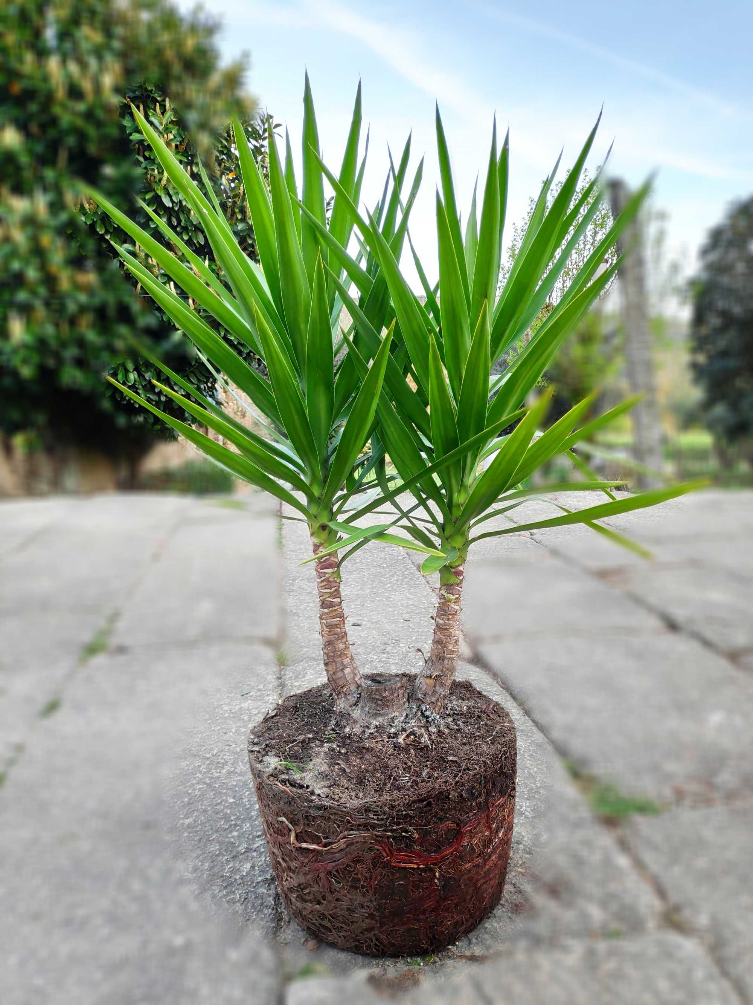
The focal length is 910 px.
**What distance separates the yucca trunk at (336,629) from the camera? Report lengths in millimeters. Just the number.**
1090

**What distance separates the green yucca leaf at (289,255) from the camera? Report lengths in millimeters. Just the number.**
928

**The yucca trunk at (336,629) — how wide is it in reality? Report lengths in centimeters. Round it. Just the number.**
3

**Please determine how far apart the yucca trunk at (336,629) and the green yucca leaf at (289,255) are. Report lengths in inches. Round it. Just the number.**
17

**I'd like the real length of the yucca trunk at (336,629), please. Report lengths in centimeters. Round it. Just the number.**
20

